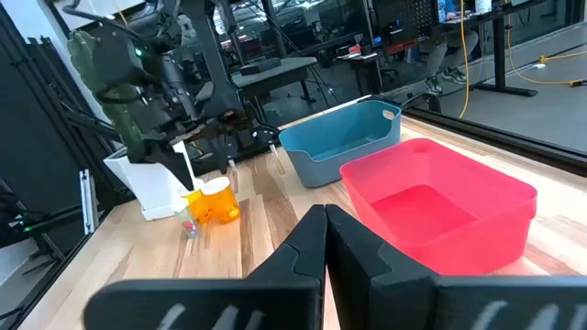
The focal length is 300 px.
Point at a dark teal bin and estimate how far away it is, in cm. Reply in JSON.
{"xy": [349, 133], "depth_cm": 61.3}
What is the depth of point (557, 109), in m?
2.272
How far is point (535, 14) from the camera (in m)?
4.014
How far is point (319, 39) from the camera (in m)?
3.469
